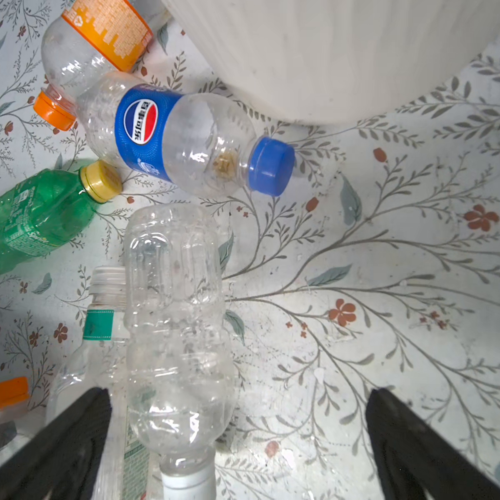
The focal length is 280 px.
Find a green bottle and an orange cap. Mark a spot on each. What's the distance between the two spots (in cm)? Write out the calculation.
Green bottle: at (16, 228), depth ≈ 22.6 cm
Orange cap: at (7, 393), depth ≈ 22.7 cm
Gap across the image ≈ 12.6 cm
Depth gap = 22.7 - 22.6 = 0.1 cm
Straight-line distance = sqrt(gap across the image^2 + depth gap^2) = sqrt(12.6^2 + 0.1^2) = 12.6 cm
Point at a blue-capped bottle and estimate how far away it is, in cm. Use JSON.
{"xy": [188, 139], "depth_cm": 16.4}
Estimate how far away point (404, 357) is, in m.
0.16
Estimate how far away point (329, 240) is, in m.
0.18
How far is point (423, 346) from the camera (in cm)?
15.8
